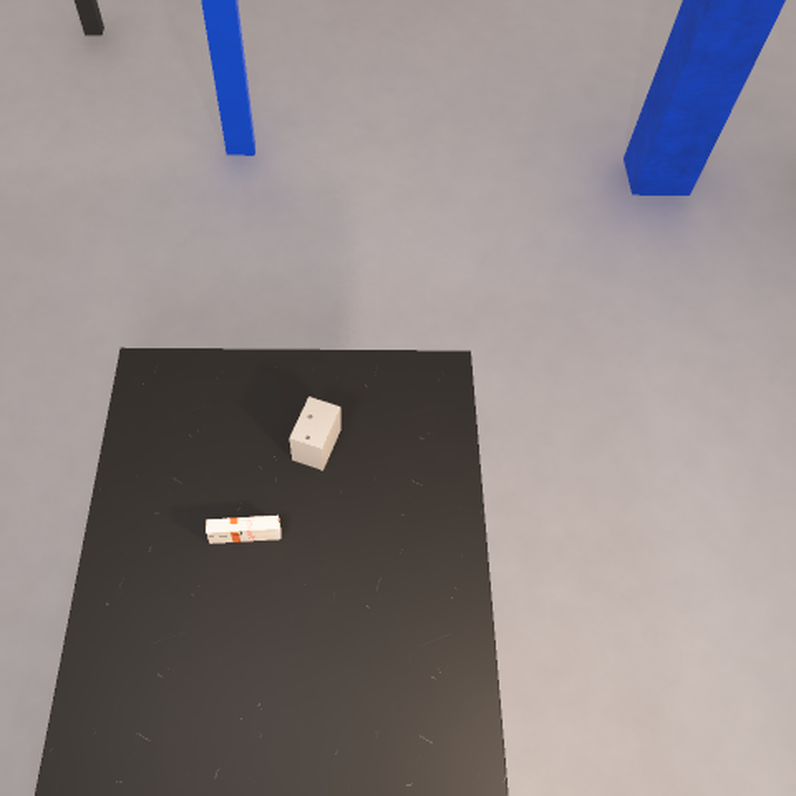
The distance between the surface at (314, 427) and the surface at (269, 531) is 15.8 centimetres.
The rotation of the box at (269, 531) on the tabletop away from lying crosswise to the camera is 6°.
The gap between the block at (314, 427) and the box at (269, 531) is 10.2 centimetres.
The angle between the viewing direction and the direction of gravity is 32°.
